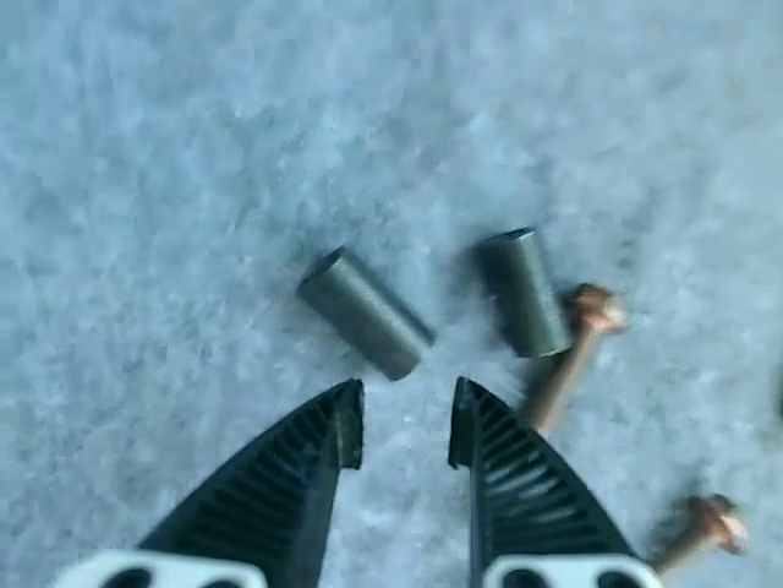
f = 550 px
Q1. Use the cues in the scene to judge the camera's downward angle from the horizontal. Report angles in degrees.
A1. 73°

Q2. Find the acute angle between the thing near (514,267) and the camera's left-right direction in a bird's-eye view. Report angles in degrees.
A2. 68°

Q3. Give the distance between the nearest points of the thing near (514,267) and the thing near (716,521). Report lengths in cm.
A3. 7.8 cm

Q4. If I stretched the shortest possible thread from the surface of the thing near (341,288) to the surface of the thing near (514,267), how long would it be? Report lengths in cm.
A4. 2.2 cm

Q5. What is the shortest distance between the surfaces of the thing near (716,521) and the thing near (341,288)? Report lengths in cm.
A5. 10.7 cm

